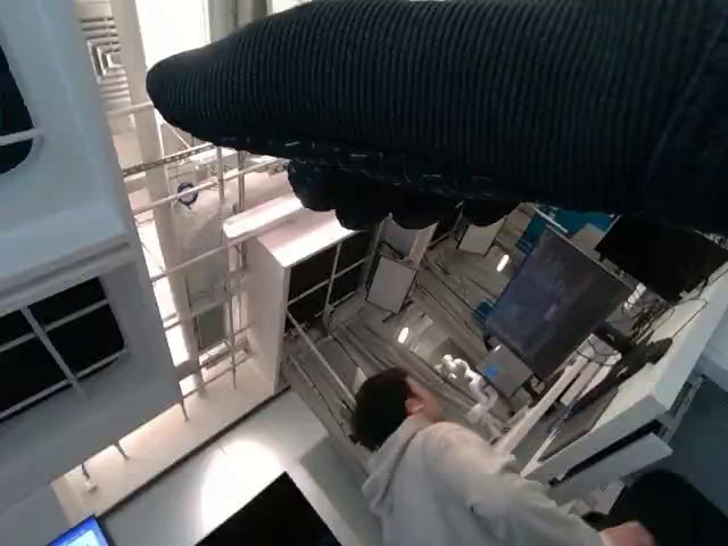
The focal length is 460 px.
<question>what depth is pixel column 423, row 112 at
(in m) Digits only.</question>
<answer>0.062</answer>
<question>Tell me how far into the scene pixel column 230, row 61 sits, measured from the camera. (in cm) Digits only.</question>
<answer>7.5</answer>
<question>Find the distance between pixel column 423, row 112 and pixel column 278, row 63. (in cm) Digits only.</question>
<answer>2.5</answer>
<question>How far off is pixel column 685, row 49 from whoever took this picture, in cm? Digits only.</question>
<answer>4.7</answer>
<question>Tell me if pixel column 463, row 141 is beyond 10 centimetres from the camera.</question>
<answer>nope</answer>
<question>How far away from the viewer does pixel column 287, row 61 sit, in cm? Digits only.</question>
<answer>6.9</answer>
